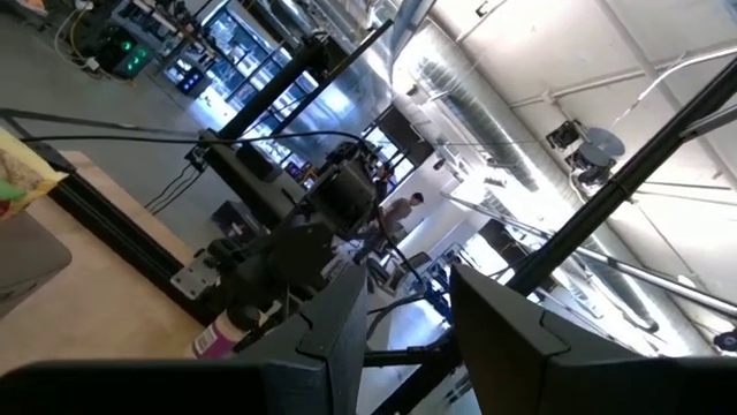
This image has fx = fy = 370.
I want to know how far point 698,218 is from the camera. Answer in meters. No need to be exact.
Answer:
That's 3.18 m.
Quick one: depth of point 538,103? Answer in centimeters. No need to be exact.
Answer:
That's 359 cm.
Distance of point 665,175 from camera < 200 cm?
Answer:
no
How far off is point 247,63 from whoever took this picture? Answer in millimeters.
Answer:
It's roughly 4724 mm from the lens.
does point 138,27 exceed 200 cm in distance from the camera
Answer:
yes
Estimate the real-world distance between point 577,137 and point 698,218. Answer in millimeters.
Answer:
I'd say 1197 mm.
